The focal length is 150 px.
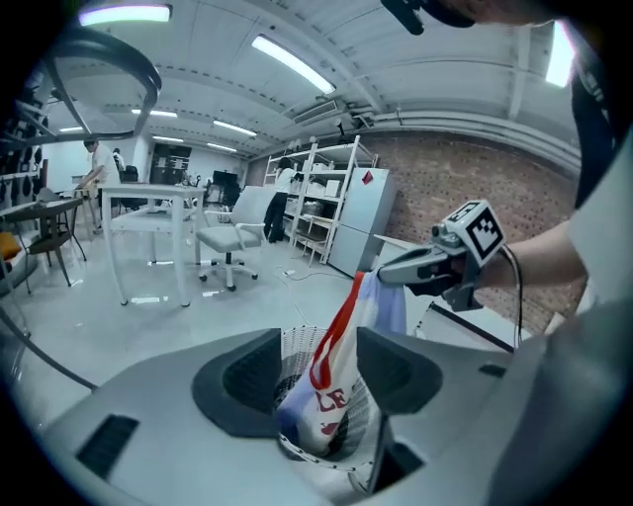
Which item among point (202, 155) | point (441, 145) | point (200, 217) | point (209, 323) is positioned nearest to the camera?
point (209, 323)

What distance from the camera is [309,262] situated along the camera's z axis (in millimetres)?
2294

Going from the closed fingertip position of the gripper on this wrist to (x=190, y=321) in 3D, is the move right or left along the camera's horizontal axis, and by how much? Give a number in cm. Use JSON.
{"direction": "left", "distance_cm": 83.5}

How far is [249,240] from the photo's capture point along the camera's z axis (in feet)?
3.894

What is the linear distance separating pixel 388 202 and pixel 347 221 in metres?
0.646

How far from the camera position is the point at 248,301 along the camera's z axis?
1.104 metres

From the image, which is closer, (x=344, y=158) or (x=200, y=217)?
(x=200, y=217)

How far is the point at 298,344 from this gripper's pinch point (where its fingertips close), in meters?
0.513

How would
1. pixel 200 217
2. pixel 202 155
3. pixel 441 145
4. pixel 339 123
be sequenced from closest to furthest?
pixel 200 217 → pixel 441 145 → pixel 339 123 → pixel 202 155

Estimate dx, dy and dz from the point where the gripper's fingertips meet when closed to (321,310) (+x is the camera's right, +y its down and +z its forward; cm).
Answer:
(1.8, 44.3, 115.3)

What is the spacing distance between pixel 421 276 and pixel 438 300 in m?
2.222

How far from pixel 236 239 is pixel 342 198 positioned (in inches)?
61.31

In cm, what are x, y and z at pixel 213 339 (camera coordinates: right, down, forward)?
(-62.2, 50.1, 69.6)

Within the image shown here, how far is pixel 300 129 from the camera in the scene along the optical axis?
336.6 cm

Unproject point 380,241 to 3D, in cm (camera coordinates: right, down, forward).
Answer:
(97.7, -20.7, 227.0)

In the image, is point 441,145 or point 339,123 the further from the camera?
point 339,123

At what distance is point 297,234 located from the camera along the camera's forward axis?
2166 mm

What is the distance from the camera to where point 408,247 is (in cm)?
90.5

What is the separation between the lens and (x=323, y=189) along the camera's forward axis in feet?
7.979

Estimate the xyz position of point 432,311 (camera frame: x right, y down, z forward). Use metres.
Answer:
(1.573, 0.794, 1.692)

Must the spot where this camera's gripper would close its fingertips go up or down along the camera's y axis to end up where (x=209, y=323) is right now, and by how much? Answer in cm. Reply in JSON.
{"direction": "down", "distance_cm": 39.4}

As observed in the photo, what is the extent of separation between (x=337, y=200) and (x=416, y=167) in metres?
1.349

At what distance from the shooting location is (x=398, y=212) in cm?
212.0

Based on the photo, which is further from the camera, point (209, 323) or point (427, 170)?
point (427, 170)

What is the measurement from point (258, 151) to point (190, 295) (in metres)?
5.697

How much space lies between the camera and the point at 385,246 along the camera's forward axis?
1033 mm

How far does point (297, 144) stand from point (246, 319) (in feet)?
11.613
